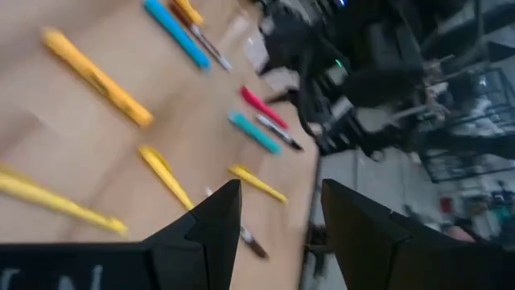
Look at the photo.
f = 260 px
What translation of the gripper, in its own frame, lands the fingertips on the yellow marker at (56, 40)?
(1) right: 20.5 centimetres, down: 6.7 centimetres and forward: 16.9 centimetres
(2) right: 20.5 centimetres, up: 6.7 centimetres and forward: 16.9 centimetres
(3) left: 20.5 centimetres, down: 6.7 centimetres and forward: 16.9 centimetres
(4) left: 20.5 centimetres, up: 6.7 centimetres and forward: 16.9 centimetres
(4)
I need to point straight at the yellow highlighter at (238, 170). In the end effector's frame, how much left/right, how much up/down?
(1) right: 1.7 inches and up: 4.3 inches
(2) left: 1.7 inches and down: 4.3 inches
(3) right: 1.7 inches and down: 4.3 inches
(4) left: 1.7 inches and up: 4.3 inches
(2)
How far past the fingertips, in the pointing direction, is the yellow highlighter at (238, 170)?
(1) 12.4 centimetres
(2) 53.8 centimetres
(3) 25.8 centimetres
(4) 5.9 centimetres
(3)
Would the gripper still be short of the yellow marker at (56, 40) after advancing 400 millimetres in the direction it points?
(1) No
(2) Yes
(1)
